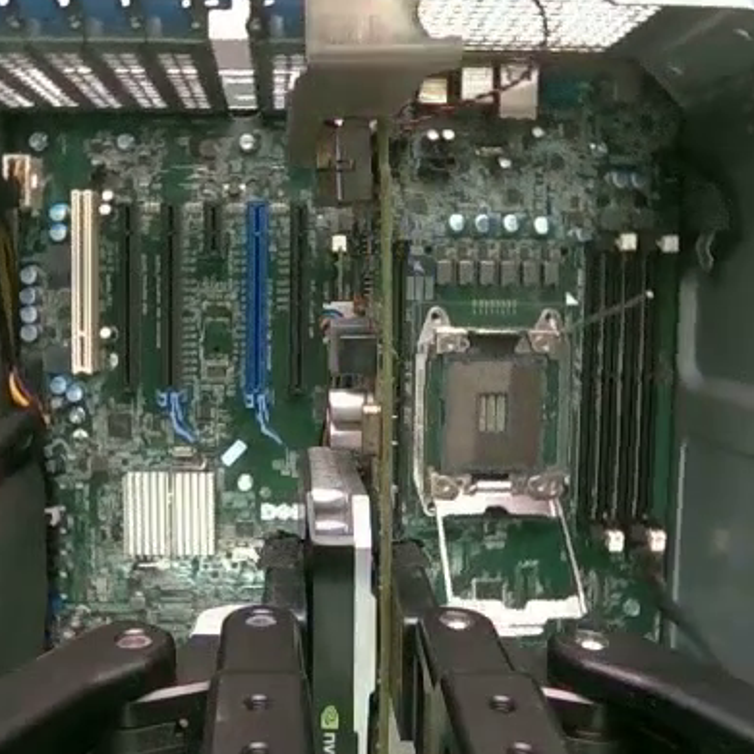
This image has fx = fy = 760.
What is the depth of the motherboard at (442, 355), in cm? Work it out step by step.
Physical size ≈ 31.3 cm
Edges: (25, 362), (671, 352)
Apparent size = √((671 − 25)² + (362 − 352)²) = 646 px
Depth = focal length × physical size ÷ apparent size = 760 × 31.3 ÷ 646 = 36.8 cm
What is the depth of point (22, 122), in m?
0.366
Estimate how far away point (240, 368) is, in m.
0.372
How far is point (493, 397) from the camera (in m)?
0.374
